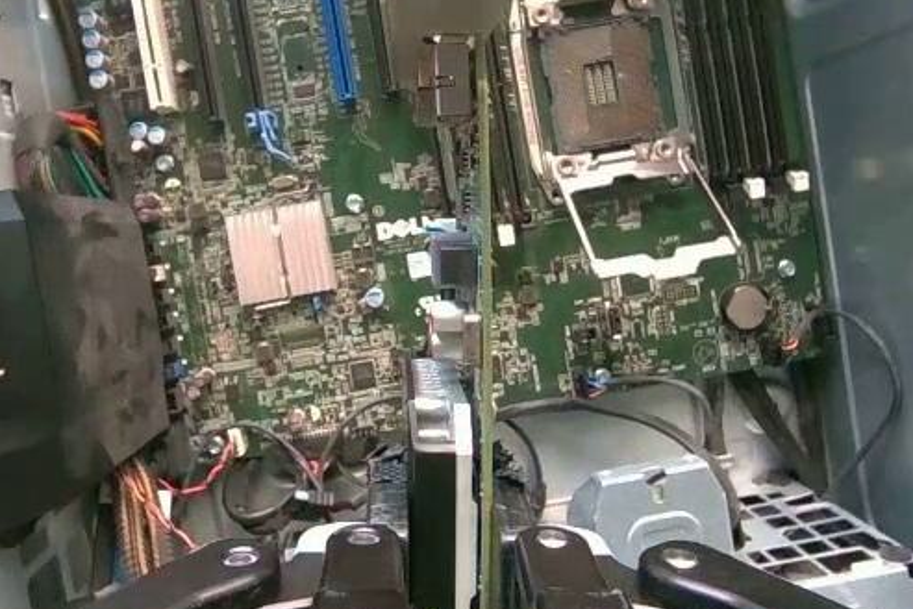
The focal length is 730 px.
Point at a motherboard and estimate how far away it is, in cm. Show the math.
Pixel: (302, 191)
Opposite edges: (109, 152), (785, 51)
Size in the image = √((785 - 109)² + (152 - 51)²) = 684 px
True size ≈ 31.1 cm
Depth = focal length · true size / size in the image = 730 · 31.1 / 684 = 33.2 cm
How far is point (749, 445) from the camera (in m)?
0.362
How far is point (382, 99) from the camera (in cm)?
33.5
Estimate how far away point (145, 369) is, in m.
0.293
